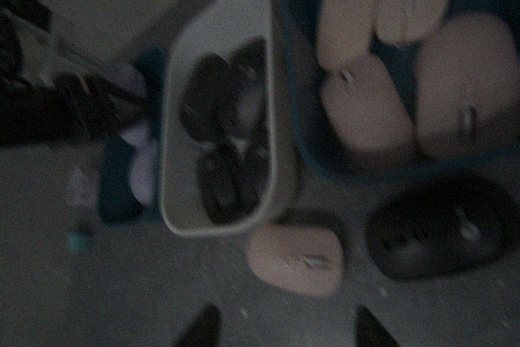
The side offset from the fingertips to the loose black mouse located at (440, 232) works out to 10.1 cm right.
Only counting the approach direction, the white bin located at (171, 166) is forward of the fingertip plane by 18.7 cm.
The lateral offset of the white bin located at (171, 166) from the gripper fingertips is 14.5 cm left.
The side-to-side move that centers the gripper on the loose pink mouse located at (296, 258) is 0.5 cm right.
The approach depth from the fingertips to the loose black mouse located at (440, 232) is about 5.8 cm.
